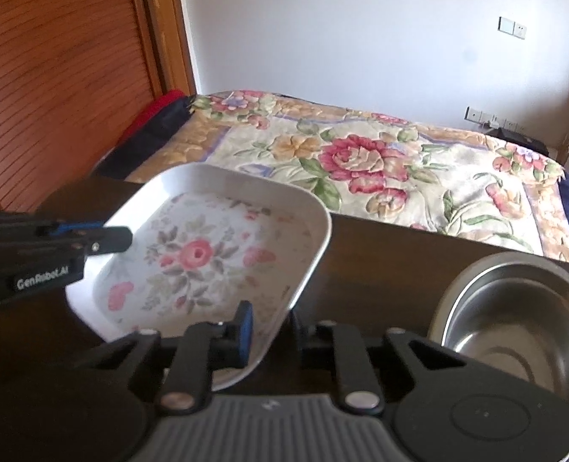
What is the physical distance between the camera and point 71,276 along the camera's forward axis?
13.4cm

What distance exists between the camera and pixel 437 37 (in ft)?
4.026

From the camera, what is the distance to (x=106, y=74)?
69.2 centimetres

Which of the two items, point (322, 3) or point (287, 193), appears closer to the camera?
point (287, 193)

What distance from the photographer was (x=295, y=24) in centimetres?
144.9

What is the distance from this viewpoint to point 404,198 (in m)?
0.723

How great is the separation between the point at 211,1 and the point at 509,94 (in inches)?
69.48

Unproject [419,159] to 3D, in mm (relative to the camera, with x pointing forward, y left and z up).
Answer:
(838, -392, 209)

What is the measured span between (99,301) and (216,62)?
1.984 m

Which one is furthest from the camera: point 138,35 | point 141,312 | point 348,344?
point 138,35

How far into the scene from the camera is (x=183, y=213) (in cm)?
19.9

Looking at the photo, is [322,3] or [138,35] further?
[322,3]

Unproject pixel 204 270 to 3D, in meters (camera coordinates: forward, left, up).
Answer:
(0.172, 0.045, -0.022)

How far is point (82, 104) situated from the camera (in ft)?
2.121

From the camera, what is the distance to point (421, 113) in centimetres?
156.7

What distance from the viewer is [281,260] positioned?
16.9cm

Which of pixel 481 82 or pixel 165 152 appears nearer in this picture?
pixel 165 152

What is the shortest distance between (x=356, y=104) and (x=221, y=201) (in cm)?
170.8

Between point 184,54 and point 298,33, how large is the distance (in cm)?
71.5

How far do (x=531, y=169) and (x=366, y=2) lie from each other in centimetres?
112.6

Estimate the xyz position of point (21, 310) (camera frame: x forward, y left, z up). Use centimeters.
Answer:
(16.8, 19.8, -5.9)

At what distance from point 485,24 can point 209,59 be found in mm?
1648

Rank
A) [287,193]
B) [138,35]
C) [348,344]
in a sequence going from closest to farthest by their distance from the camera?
[348,344]
[287,193]
[138,35]
